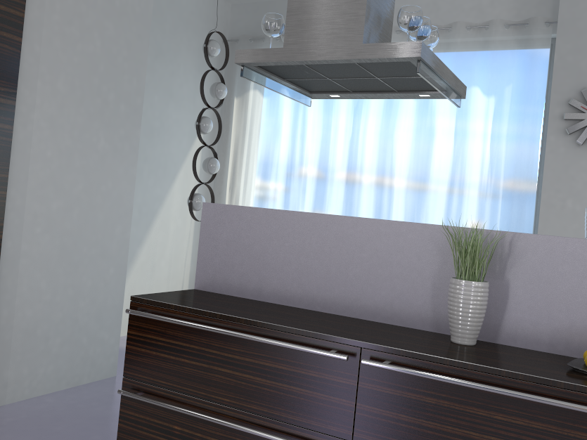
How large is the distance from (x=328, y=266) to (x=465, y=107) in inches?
127

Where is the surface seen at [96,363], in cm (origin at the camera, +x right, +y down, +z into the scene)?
(-136, 99, 429)

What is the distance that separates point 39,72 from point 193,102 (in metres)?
2.79

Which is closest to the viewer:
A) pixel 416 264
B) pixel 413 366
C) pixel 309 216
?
pixel 413 366

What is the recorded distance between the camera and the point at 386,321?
107 inches

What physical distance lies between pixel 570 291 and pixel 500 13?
3798mm

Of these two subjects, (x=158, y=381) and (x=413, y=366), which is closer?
(x=413, y=366)

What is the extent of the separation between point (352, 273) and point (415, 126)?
3.19m

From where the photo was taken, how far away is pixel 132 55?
431 centimetres

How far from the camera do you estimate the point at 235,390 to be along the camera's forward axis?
2.50m

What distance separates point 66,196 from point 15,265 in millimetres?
542

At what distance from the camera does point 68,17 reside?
379cm

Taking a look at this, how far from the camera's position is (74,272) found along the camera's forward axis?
4031 millimetres

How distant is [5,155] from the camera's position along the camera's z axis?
3428 mm

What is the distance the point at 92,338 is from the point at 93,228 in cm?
76

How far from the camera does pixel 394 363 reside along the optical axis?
7.22 ft

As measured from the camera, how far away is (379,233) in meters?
2.74

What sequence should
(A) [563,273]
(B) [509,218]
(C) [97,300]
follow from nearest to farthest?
(A) [563,273] < (C) [97,300] < (B) [509,218]

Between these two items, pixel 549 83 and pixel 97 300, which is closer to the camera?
pixel 97 300

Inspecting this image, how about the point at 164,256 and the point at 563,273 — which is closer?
the point at 563,273

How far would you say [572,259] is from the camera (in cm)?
238

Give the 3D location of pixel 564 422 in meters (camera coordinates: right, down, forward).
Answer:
(0.83, 0.62, 1.95)

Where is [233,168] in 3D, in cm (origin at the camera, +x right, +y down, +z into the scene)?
(-64, -55, 658)
